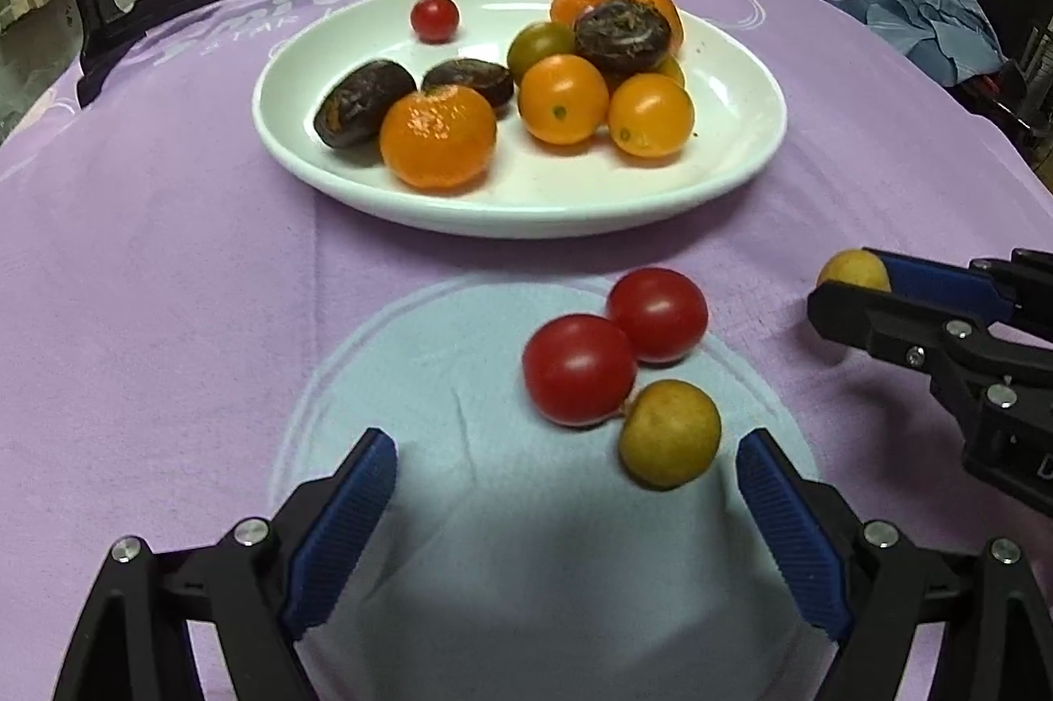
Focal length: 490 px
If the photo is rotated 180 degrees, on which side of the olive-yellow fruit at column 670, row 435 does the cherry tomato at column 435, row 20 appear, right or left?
right
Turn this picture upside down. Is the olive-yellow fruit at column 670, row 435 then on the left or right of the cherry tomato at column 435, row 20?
left
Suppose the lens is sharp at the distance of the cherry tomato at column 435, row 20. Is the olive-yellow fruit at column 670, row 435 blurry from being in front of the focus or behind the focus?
in front of the focus
